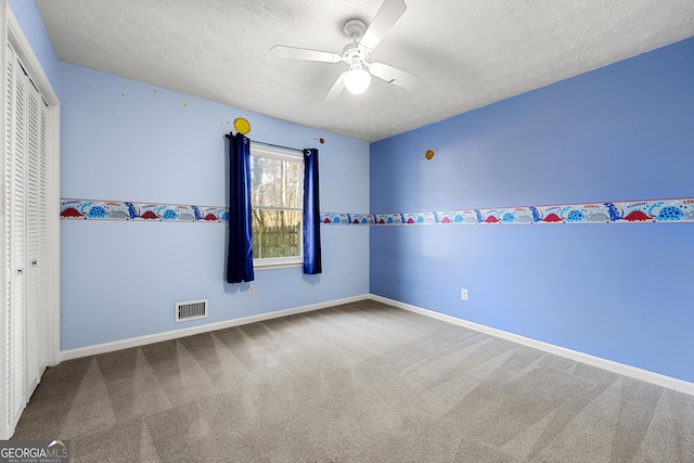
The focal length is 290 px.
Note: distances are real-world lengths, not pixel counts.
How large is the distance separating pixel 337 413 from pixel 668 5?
3145mm

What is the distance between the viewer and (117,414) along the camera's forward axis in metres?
1.74

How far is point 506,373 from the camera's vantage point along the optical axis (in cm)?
229

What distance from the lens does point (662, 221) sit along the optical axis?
2.17m

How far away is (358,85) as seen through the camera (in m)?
1.84

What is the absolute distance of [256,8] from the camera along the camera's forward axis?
1.79m

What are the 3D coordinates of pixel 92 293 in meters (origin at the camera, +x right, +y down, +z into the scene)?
(-2.19, 0.53, 2.52)

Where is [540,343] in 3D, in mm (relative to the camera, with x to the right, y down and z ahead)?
(1812, 1046, 2748)

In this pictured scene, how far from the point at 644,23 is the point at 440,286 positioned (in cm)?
278

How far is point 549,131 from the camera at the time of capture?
2.72 meters

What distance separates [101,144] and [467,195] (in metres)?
3.63

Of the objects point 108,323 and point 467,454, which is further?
point 108,323

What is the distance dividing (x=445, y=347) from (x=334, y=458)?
165cm

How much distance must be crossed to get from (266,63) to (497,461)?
3006mm

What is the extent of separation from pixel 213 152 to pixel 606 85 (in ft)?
12.0

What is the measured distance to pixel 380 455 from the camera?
57.4 inches

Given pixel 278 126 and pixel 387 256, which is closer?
pixel 278 126

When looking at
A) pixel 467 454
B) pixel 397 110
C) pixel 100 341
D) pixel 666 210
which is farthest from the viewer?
pixel 397 110

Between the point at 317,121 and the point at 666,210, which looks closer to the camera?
the point at 666,210

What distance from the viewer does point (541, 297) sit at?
2.77 metres

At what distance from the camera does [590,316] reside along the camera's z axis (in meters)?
2.48

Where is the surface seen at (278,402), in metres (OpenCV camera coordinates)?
(-0.44, 1.10, 1.89)

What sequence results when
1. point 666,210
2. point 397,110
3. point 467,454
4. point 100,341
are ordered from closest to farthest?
1. point 467,454
2. point 666,210
3. point 100,341
4. point 397,110
